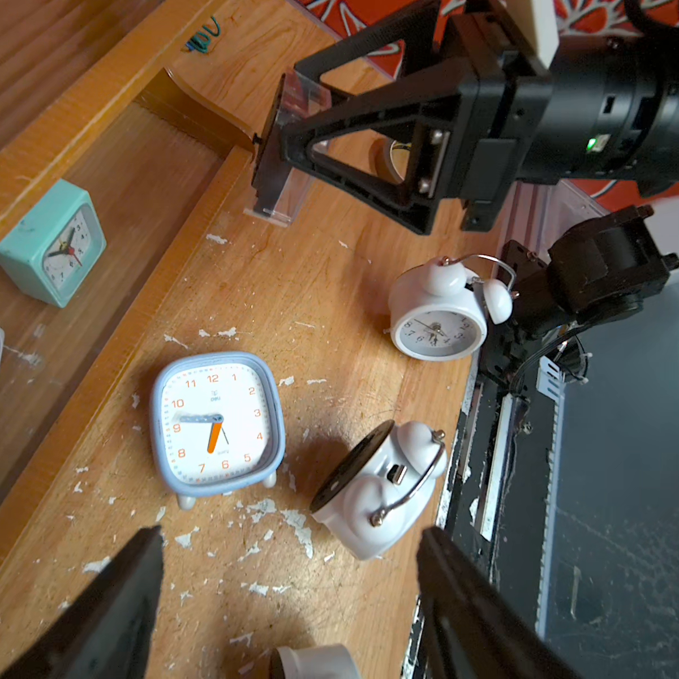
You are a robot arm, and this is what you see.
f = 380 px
Operator: What's the sideways correction so the jaws line up with the teal cube alarm clock near <55, 244>? Tell me briefly.
Robot: 14.2 cm to the left, more or less.
Operator: What's the along-axis gap between the gripper tips and the teal cube alarm clock near <55, 244>? Tell me briefly.
Robot: About 16.8 cm, forward only.
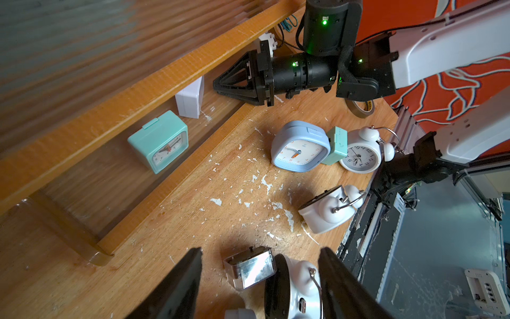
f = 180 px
Operator: What's the sideways correction so the jaws line up with the teal cube clock near <158, 143>? Tell me briefly.
Robot: 11.4 cm to the left, more or less.
Operator: What's the along-axis gap between the gripper tips and the teal cube clock near <158, 143>? Tell me briefly.
Robot: About 12.5 cm, forward only.
